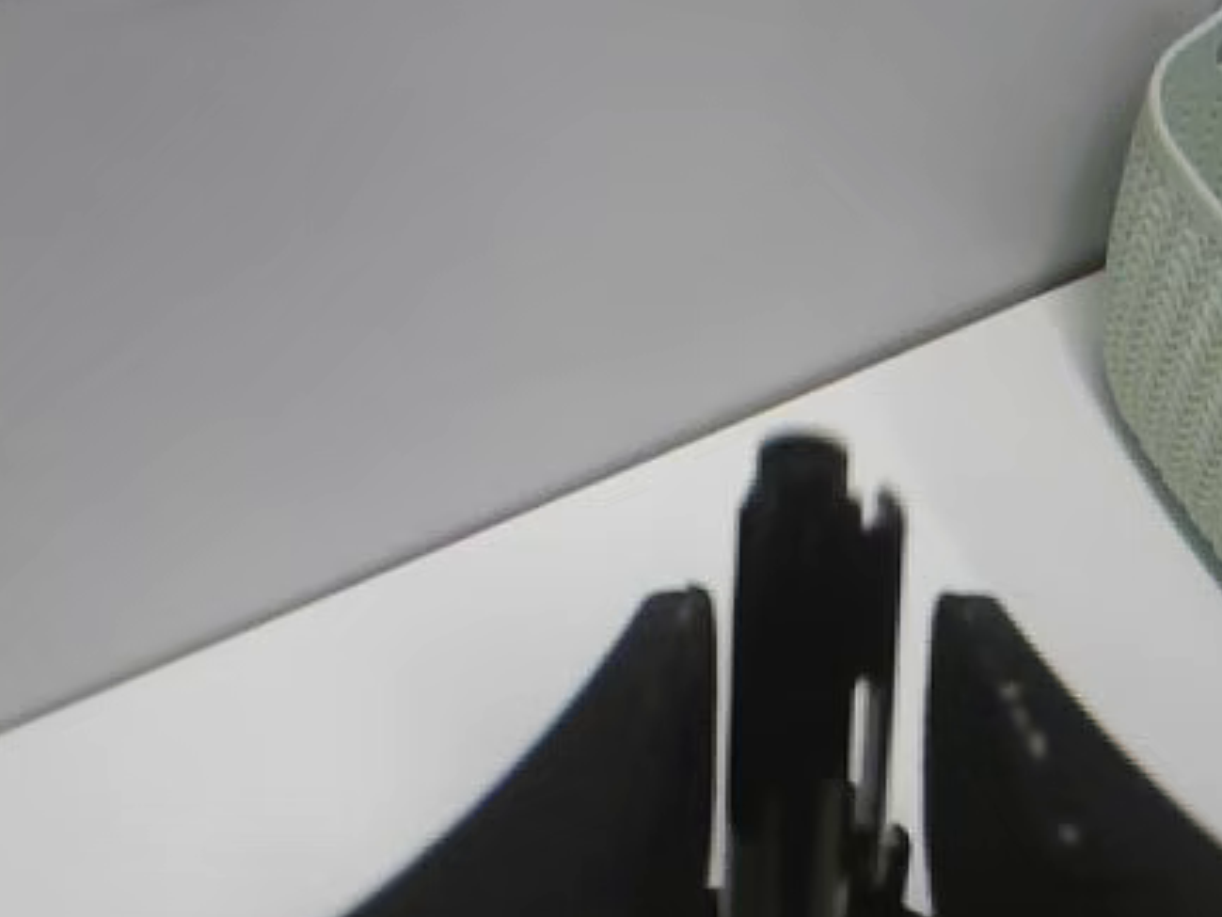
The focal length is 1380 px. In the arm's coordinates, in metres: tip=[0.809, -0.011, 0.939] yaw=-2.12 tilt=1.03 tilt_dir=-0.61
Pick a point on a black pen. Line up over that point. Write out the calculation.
Black pen: pixel (802, 684)
Where the gripper would land: (815, 683)
Gap right in the picture ≈ -0.002 m
Gap up in the picture ≈ -0.004 m
Picture right, in the arm's axes = (cos(yaw), sin(yaw)) = (cos(-2.12), sin(-2.12)) = (-0.522, -0.853)
Picture up, in the arm's axes = (-sin(yaw), cos(yaw)) = (0.853, -0.522)
Move = gap right × picture right + gap up × picture up = -0.002 × (-0.522, -0.853) + (-0.004) × (0.853, -0.522) = (-0.002, 0.004) m
Target = tip + move = (0.809, -0.011) + (-0.002, 0.004) = (0.807, -0.007) m
Length of the move = √((-0.002)² + 0.004²) = 0.004 m
Lined up before moving (within 0.02 m)? 0.004 < 0.02, so yes
